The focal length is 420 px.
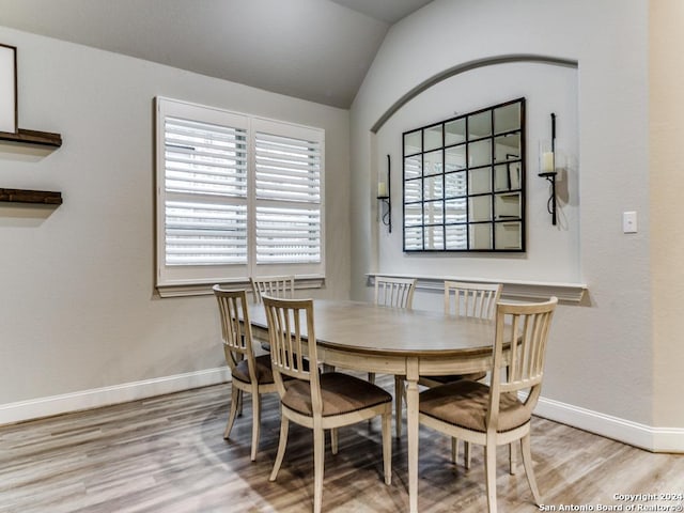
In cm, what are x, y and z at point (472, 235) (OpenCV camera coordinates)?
(105, -17, 339)

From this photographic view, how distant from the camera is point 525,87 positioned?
3045mm

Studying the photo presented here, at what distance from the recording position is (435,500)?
1936 millimetres

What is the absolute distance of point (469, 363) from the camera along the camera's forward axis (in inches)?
69.8

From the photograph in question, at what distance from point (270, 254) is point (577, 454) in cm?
280

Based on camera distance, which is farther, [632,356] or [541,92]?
[541,92]

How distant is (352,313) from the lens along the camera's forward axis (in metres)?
2.66

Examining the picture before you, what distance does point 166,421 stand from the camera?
112 inches

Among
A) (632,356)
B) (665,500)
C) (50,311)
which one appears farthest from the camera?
(50,311)

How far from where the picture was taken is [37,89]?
9.48ft

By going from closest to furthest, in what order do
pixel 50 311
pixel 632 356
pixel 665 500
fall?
pixel 665 500 < pixel 632 356 < pixel 50 311

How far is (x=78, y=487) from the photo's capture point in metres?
2.06

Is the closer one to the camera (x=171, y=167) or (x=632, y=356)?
(x=632, y=356)

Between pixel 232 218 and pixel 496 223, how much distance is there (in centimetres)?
221

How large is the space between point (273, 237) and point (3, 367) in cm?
219

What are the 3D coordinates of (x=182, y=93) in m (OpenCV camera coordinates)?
(-1.32, -1.35, 3.48)

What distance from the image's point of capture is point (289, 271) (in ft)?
13.5

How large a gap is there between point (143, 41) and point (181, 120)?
0.61 meters

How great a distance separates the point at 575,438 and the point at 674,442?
19.4 inches

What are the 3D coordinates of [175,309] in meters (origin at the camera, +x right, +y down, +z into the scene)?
(-1.36, 0.43, 3.46)

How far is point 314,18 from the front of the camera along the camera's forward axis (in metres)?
3.61

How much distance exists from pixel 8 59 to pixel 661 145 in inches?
160

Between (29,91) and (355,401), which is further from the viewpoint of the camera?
(29,91)
